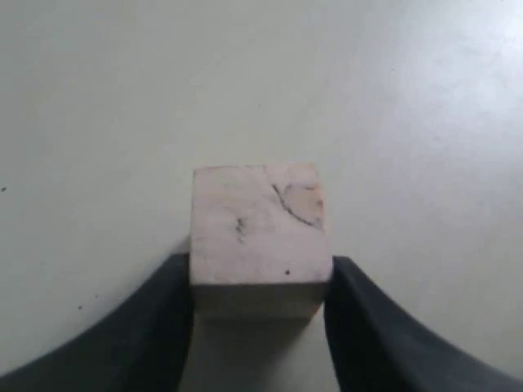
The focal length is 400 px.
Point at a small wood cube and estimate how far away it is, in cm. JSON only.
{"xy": [262, 257], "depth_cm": 10.2}
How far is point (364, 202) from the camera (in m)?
0.167
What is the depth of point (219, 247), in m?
0.103
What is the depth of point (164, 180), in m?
0.167
